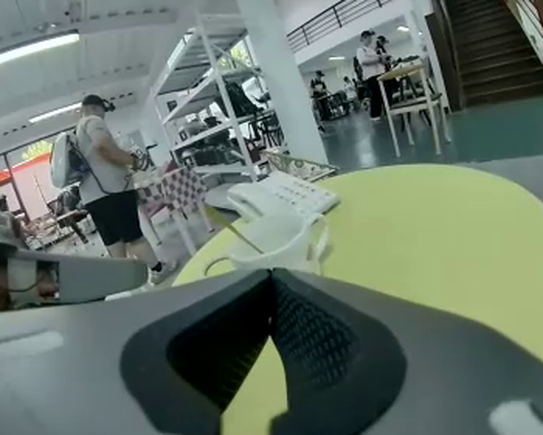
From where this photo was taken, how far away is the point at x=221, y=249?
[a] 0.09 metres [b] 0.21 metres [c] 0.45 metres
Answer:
c
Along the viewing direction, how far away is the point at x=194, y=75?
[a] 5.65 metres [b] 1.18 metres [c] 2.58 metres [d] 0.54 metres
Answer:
c
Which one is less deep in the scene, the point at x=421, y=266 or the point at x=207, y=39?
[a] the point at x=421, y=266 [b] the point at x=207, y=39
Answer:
a
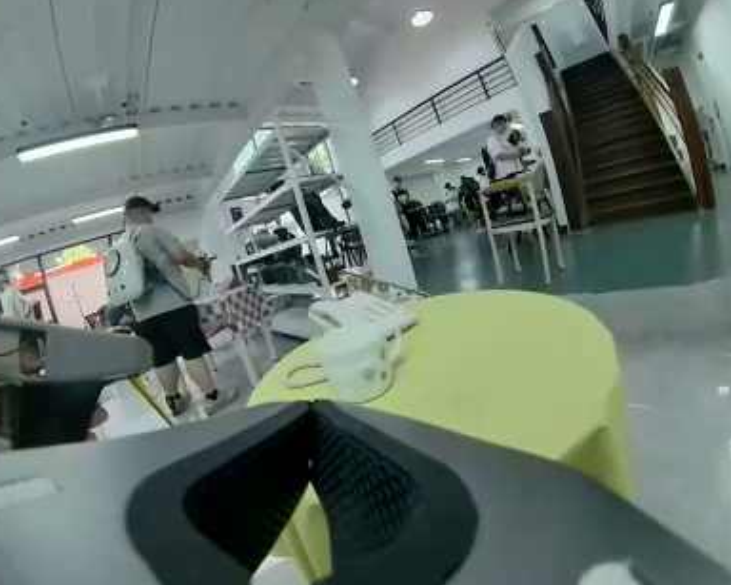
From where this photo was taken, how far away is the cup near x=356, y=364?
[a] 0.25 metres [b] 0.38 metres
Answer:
b
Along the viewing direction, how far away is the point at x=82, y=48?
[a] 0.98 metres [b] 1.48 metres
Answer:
a
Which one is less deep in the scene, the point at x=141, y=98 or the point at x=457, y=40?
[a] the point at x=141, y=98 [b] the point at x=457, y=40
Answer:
a
